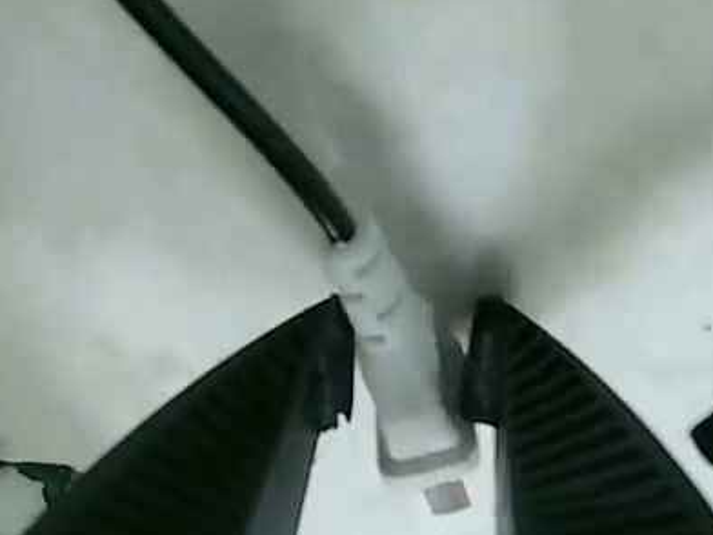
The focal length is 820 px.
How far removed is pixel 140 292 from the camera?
14.4 centimetres

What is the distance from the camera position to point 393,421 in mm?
126

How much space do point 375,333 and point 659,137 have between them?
0.05 m

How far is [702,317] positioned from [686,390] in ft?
0.05

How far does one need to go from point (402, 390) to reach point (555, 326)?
0.97 inches

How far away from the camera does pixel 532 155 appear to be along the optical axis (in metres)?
0.10

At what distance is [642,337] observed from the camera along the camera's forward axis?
0.12m

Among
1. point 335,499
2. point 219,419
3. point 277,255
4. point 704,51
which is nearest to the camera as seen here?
point 704,51

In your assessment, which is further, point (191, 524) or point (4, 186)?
point (4, 186)

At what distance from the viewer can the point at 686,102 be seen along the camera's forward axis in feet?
0.30

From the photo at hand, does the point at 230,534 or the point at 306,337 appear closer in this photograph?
the point at 230,534

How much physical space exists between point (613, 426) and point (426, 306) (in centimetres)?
3.4

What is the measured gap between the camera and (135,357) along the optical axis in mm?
160

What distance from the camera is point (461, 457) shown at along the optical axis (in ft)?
0.42

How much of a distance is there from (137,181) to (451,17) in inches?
2.23

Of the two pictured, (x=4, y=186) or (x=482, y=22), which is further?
(x=4, y=186)

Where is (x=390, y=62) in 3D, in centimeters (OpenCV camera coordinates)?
(0.4, -2.4, 9.7)

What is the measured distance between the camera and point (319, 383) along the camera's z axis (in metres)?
0.12

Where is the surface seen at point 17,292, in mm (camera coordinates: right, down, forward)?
(-62, 4, 154)

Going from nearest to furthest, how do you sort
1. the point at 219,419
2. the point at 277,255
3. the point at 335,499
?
1. the point at 219,419
2. the point at 277,255
3. the point at 335,499

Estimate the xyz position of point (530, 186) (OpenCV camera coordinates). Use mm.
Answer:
(22, -10, 105)

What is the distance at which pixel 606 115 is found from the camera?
95mm

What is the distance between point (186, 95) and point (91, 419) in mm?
98
